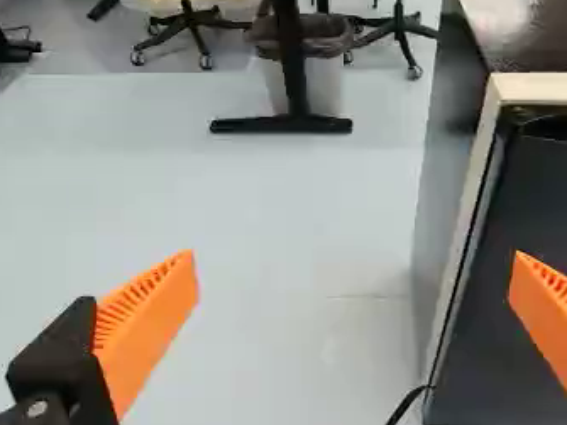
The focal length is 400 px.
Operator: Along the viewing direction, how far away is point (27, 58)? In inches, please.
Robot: 94.8 inches.
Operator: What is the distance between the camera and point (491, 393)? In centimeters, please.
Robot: 69.9 centimeters.
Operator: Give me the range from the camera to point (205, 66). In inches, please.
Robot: 81.0 inches.
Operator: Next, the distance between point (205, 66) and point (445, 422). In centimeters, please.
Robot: 183.7 centimeters.
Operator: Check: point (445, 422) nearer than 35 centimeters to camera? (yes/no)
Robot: No.
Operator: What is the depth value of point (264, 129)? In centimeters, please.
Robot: 160.5 centimeters.
